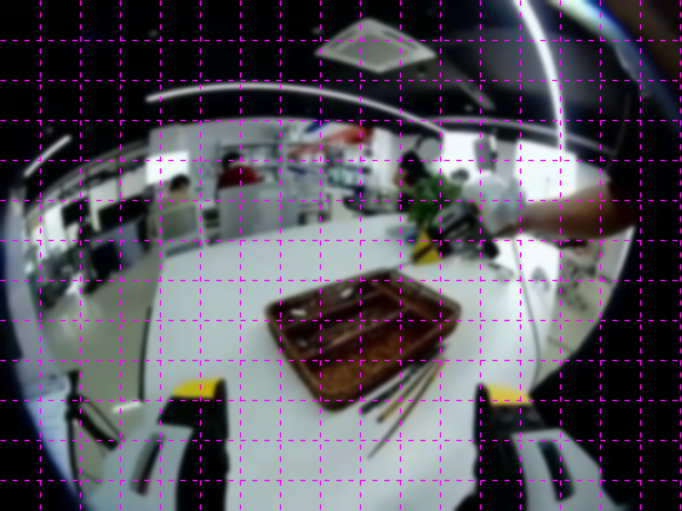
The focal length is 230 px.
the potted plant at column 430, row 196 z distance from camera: 81.3 cm.
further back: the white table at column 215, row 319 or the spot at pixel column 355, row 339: The white table at column 215, row 319.
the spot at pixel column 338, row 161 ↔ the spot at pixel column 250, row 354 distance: 422.1 cm.
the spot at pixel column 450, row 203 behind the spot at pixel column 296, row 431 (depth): 51.1 cm.
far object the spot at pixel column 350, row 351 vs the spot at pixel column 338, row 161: The spot at pixel column 338, row 161.
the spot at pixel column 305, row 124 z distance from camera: 476.2 cm.
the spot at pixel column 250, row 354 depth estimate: 36.8 cm.
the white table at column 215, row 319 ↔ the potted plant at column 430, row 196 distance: 84.2 cm.
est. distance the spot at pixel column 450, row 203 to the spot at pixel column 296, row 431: 83.7 cm.
